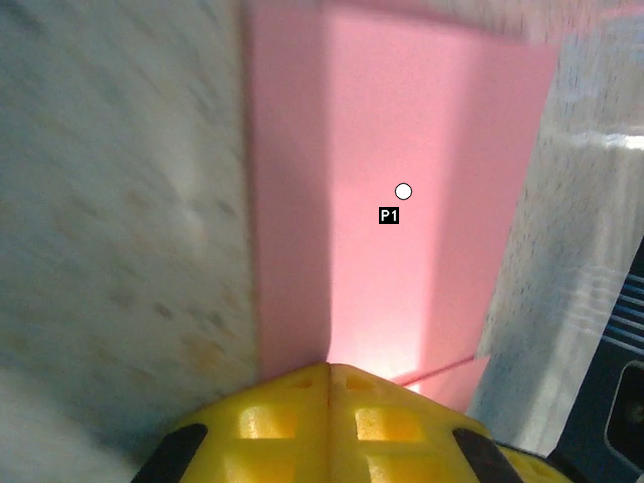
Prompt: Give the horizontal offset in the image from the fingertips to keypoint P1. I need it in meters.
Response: 0.017 m to the right

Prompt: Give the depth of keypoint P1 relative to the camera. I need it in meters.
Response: 0.092 m

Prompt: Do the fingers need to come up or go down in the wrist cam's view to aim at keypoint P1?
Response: up

